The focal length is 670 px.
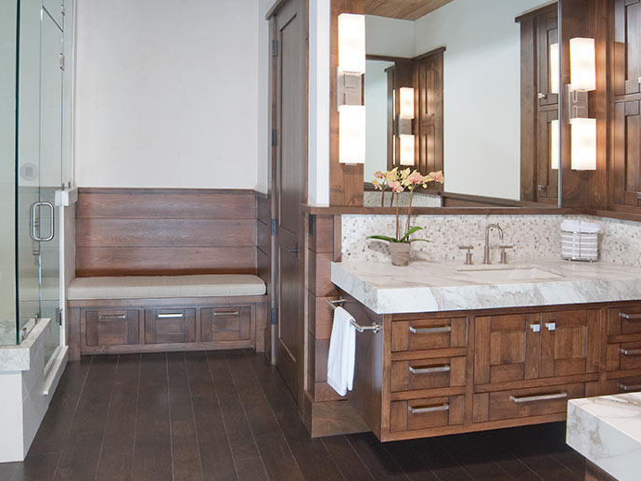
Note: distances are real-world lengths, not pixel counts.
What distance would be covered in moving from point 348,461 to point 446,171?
143 cm

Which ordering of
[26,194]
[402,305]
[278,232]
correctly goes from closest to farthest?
[402,305], [26,194], [278,232]

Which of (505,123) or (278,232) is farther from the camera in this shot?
(278,232)

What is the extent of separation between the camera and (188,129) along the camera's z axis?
4767 millimetres

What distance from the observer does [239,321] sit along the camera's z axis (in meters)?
4.49

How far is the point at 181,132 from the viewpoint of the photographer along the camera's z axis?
4.76 m

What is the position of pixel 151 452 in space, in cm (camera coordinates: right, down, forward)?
(-72, 90, 285)

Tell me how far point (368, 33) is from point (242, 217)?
210 cm

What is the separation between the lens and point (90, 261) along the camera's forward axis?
4688mm

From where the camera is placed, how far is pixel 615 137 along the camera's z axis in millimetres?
3318

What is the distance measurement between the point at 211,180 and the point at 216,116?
0.46 m

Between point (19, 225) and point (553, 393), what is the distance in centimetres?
232

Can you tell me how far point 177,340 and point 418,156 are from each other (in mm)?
2119

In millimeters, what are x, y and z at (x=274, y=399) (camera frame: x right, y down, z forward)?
(-245, 841, 3544)

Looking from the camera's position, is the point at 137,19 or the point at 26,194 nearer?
the point at 26,194

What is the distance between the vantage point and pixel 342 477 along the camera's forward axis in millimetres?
2632

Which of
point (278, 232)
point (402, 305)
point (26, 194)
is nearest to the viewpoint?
point (402, 305)

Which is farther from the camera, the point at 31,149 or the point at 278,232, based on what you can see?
the point at 278,232

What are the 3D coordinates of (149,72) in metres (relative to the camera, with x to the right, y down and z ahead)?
(-1.19, -1.16, 4.68)

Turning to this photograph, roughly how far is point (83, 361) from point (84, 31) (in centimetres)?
220

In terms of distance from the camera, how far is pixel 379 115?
10.3ft

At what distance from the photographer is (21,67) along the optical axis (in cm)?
285

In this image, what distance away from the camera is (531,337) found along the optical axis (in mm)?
2671
